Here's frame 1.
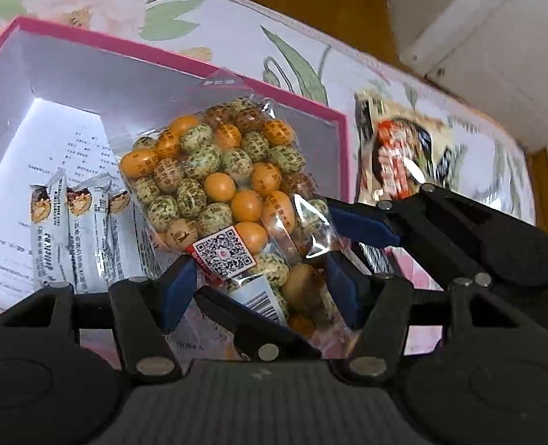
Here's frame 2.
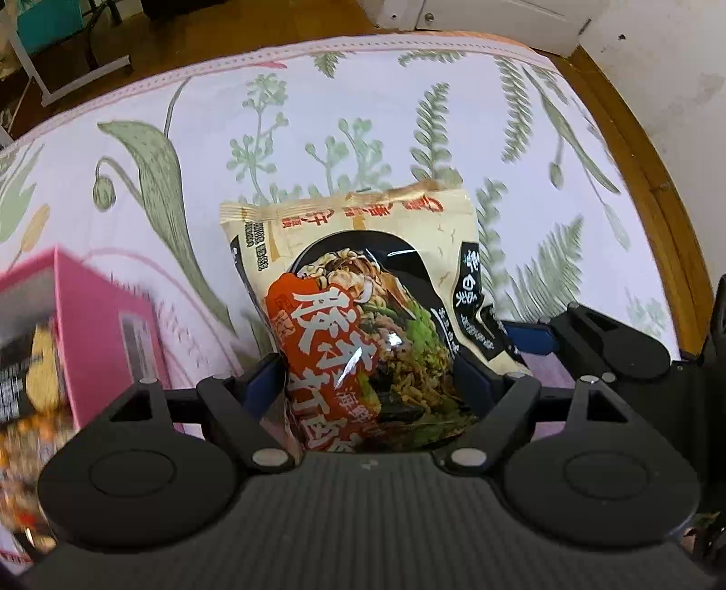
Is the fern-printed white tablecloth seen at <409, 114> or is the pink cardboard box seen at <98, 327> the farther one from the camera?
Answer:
the fern-printed white tablecloth
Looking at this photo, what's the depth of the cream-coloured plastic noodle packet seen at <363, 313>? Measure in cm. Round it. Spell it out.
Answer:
fourteen centimetres
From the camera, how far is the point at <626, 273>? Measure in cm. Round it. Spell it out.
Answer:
twenty-seven centimetres
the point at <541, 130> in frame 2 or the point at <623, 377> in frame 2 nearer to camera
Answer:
the point at <623, 377> in frame 2
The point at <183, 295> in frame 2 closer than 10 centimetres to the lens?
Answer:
no
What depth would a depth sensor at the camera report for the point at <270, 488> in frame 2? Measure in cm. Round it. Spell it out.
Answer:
five centimetres
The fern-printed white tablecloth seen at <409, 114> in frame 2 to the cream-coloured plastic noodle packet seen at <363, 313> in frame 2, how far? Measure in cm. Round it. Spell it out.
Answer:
twenty-one centimetres
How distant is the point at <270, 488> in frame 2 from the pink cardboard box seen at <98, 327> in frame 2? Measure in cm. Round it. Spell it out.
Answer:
thirteen centimetres
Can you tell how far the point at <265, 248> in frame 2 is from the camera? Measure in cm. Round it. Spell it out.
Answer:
fifteen centimetres
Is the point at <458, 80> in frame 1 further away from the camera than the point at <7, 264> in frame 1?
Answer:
yes
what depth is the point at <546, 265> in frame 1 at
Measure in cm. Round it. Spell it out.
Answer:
thirteen centimetres
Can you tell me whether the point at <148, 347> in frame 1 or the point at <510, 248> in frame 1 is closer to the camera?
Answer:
the point at <148, 347> in frame 1
